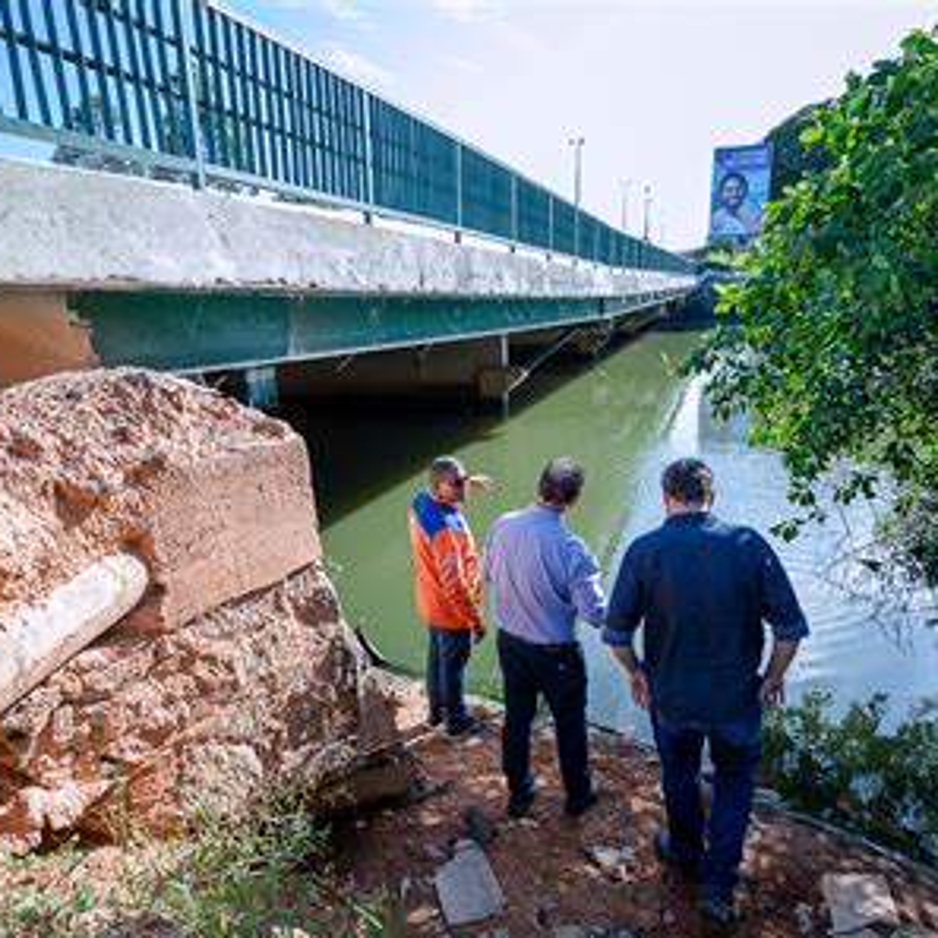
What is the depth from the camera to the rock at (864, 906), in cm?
260.6
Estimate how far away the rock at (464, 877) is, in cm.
257.2
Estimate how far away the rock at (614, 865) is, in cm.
285.0
